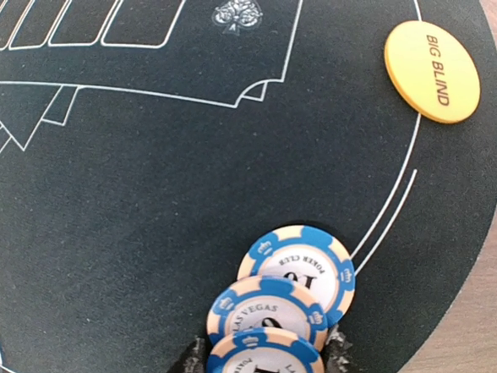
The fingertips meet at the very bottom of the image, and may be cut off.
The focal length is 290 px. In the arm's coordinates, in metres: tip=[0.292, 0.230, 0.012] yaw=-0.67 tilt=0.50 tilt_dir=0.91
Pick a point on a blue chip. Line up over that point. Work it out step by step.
Blue chip: pixel (264, 300)
Where the gripper would land: (264, 354)
Gap right in the image ~ 0.001 m
Gap up in the image ~ 0.023 m
Image right, in the arm's axes = (cos(yaw), sin(yaw)) = (cos(-0.67), sin(-0.67)) = (0.784, -0.621)
Image up, in the arm's axes = (-sin(yaw), cos(yaw)) = (0.621, 0.784)
Move = gap right * image right + gap up * image up = 0.001 * (0.784, -0.621) + 0.023 * (0.621, 0.784) = (0.015, 0.017) m
New position = tip + move = (0.292, 0.230) + (0.015, 0.017) = (0.307, 0.247) m
Distance to move = sqrt(0.015**2 + 0.017**2) = 0.023 m
Already lined up (within 0.02 m)? 0.023 >= 0.02, so no
